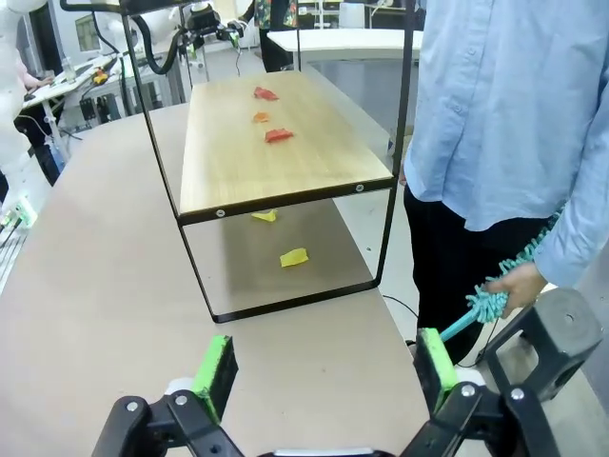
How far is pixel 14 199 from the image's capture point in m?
0.718

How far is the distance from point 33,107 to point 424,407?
2.788m

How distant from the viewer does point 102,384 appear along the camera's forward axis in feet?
1.063

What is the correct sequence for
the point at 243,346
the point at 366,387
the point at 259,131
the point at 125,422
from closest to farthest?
1. the point at 125,422
2. the point at 366,387
3. the point at 243,346
4. the point at 259,131

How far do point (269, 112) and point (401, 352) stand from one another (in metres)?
0.345

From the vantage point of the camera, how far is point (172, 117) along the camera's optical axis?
2.904 feet

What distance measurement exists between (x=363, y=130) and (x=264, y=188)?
2.554 meters

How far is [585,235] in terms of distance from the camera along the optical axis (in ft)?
1.198

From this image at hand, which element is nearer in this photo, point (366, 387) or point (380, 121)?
point (366, 387)

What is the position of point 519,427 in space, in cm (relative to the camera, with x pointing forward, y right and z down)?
(6.9, 5.8, 5.1)

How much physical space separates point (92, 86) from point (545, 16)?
243.4cm

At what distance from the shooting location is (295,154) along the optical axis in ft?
1.156

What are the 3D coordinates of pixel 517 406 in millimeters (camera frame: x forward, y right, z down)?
(76, 61, 48)

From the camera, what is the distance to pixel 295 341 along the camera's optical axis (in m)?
0.369

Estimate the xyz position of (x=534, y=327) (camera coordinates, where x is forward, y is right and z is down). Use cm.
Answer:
(86.9, 71.6, 28.0)

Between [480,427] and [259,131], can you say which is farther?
[259,131]

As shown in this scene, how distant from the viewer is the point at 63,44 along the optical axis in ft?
12.457

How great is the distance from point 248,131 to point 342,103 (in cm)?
297.0

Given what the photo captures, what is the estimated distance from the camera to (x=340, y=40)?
165.3 centimetres

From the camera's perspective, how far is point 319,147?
364mm

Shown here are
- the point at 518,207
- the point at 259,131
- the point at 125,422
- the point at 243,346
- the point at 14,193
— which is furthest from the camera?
the point at 14,193

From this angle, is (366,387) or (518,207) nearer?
(366,387)

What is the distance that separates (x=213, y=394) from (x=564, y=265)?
512 mm
